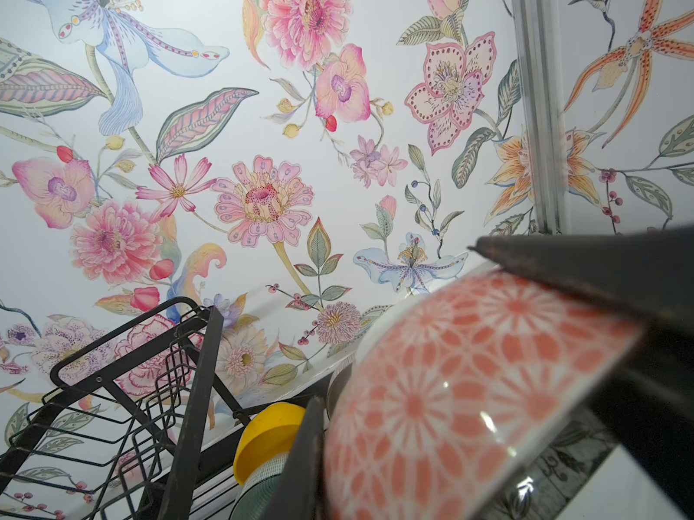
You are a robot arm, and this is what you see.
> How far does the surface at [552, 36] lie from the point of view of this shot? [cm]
That's 44.9 centimeters.
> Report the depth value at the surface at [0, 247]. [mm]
Somewhere near 374 millimeters.
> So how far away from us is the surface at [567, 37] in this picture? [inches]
It's roughly 17.2 inches from the lens.
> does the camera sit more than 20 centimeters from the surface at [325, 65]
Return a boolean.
true
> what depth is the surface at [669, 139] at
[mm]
Around 390 millimeters.
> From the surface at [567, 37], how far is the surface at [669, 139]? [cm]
roughly 19.3 centimeters
